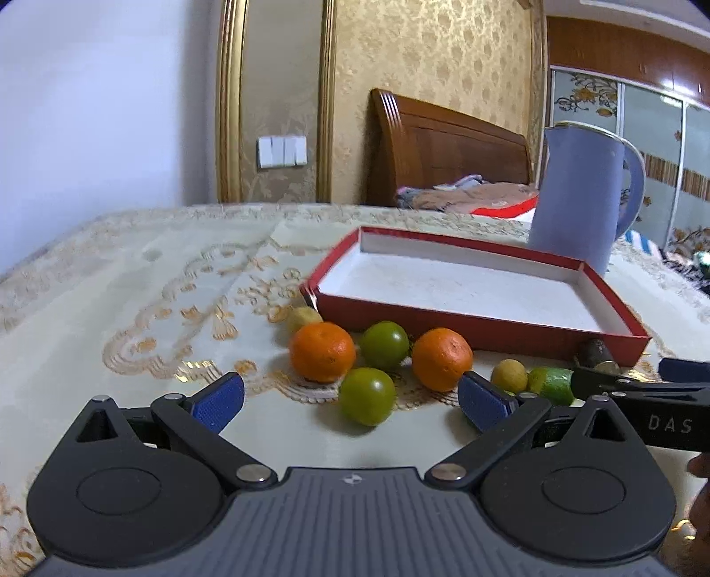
[request] Does the point at (155, 344) appear deeper in the image than the point at (439, 357)?
[reply] yes
[request] Distance from camera to the point at (380, 143): does it exceed 200 centimeters?
[reply] no
[request] Say how far the point at (295, 416) is from the point at (365, 443). [centimeters]
[reply] Best guess: 4.6 centimeters.
[request] How much distance separates the camera from the point at (143, 135) in centimeters?
[reply] Approximately 70.3 centimeters.
